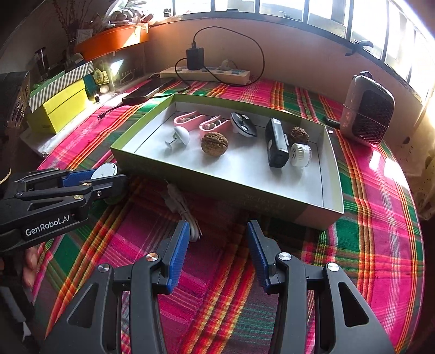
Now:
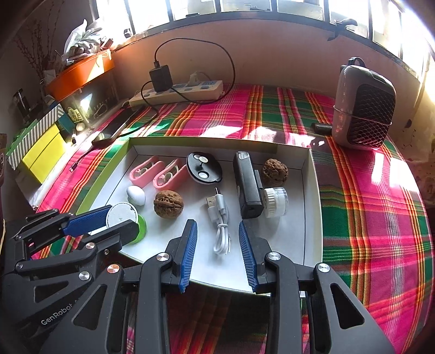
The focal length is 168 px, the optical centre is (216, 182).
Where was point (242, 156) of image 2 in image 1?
[275, 121]
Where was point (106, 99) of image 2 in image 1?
[134, 68]
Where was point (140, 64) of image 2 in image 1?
[172, 44]
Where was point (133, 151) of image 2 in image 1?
[173, 107]
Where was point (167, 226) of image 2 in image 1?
[210, 162]
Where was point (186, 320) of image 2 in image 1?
[226, 245]
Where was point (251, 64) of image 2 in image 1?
[276, 63]
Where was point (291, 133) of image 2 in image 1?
hidden
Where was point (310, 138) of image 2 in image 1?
hidden
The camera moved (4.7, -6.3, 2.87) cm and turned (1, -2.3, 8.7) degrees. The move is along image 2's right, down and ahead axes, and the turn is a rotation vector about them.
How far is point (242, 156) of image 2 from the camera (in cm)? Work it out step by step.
Same point in image 1: (275, 121)
Lens distortion: too large to triangulate
Depth: about 16.9 cm
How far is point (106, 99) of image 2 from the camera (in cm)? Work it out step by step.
Same point in image 1: (134, 68)
Lens distortion: too large to triangulate
Depth: about 42.4 cm
